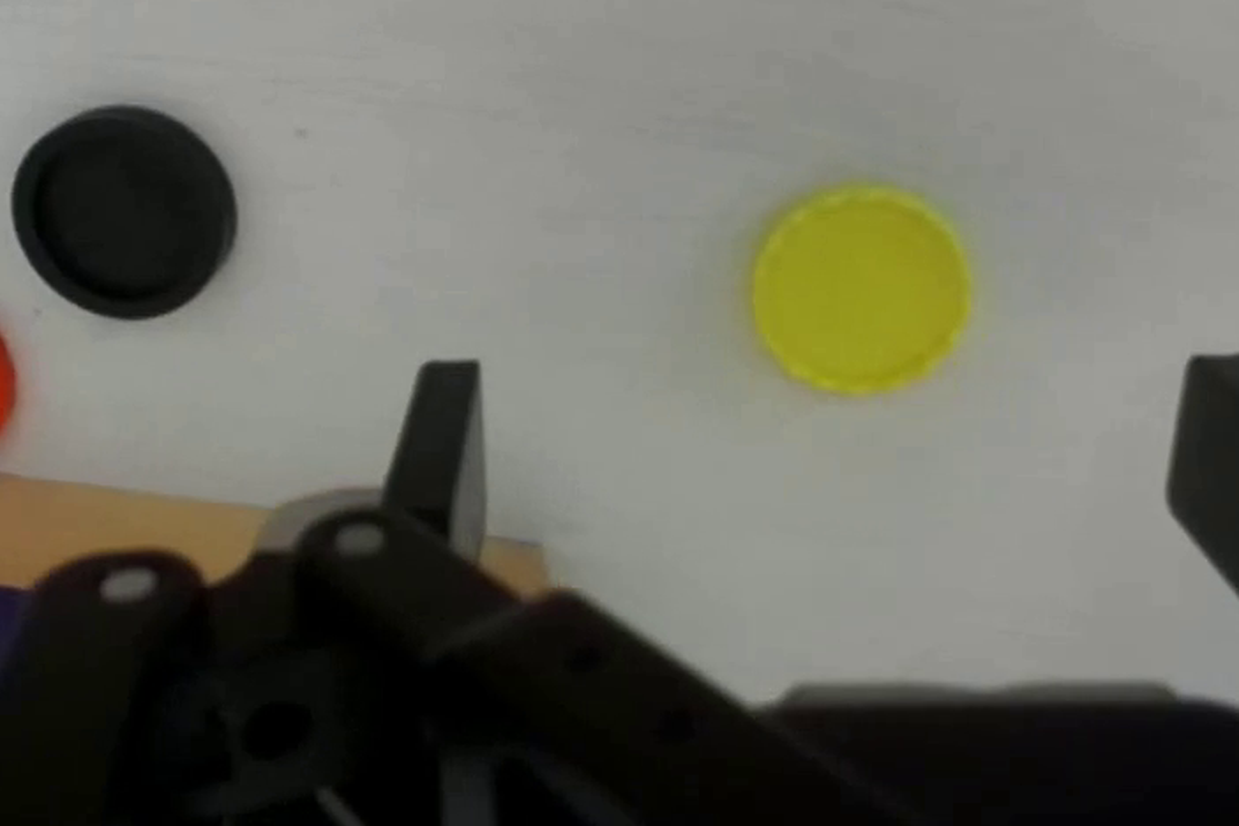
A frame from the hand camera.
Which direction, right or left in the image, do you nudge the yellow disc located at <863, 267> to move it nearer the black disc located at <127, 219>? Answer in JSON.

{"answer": "left"}

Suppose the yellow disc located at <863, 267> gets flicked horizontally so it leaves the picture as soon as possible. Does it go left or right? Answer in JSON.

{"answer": "right"}

